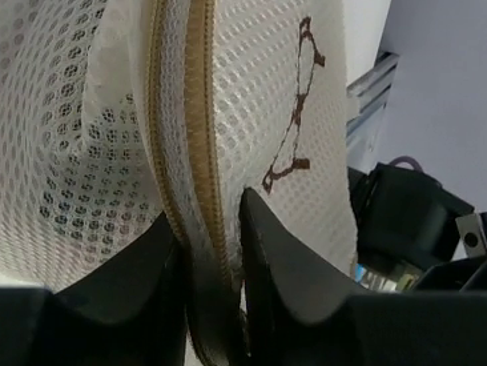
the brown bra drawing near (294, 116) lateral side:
Right.
